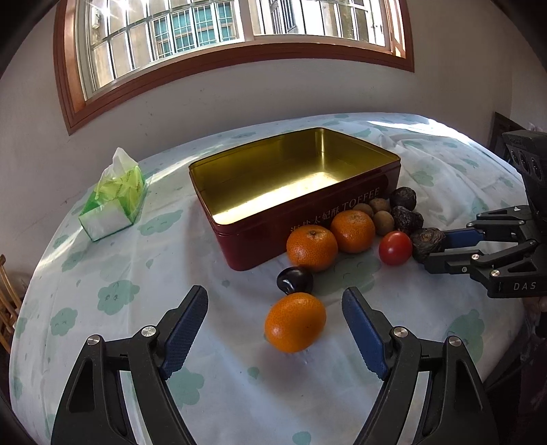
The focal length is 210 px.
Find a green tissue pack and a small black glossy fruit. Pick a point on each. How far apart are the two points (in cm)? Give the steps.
Green tissue pack: pixel (115, 199), depth ≈ 23.6 cm
Small black glossy fruit: pixel (295, 281), depth ≈ 14.8 cm
Gap in the image plane ≈ 25.8 cm
Depth gap = 23.6 − 14.8 = 8.8 cm
Straight-line distance = √(gap in the image plane² + depth gap²) = √(25.8² + 8.8²) = 27.3 cm
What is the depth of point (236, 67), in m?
0.537
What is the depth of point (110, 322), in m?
0.145
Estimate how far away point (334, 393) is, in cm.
9.9
